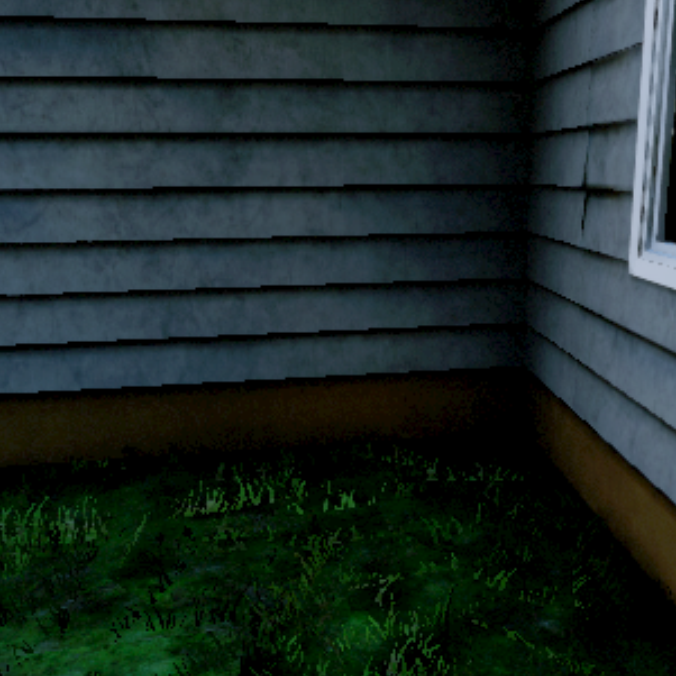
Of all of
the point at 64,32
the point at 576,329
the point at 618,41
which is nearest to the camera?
the point at 618,41

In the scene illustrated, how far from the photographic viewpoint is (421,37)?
3.56 meters

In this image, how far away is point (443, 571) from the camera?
279cm

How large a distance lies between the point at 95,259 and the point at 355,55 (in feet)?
5.33

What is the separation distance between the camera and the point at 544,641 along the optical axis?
233 centimetres

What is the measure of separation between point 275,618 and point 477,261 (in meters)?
2.16

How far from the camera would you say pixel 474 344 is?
3923 mm

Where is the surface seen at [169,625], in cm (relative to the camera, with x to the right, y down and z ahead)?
(-57, 102, 260)

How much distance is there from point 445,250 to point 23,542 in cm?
240

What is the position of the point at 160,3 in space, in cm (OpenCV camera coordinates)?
(-78, -153, 349)

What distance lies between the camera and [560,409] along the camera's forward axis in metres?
3.45

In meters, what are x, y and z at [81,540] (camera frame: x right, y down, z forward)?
(-1.05, 0.85, 3.17)

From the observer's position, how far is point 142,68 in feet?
11.7

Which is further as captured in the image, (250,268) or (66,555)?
(250,268)

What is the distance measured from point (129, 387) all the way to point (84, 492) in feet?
1.87

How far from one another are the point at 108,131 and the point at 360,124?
119cm

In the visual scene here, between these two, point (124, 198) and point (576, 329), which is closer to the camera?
point (576, 329)

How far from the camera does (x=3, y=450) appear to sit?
3.97m

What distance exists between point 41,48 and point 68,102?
9.6 inches

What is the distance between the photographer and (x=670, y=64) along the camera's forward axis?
2.27m

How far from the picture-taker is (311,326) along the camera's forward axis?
3.86 metres

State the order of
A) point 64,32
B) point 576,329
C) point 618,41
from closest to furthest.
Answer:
point 618,41 < point 576,329 < point 64,32

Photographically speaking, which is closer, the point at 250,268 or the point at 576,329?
the point at 576,329
